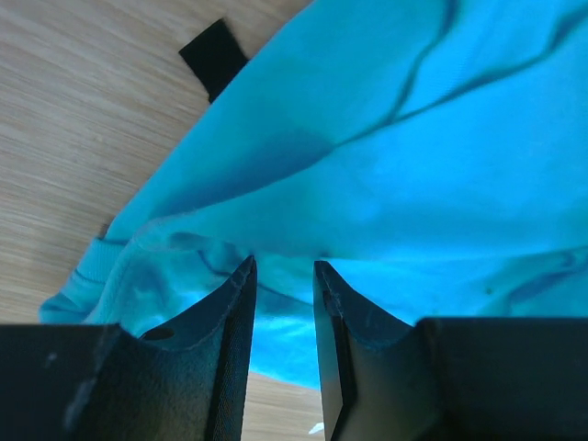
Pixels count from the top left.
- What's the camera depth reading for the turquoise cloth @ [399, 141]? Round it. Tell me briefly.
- Around 0.13 m.
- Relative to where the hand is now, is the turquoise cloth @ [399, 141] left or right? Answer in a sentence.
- I'm going with right.
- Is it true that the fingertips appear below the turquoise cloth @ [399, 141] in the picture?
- Yes.
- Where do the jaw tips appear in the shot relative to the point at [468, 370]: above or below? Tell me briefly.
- In the shot, the jaw tips are above the point at [468, 370].
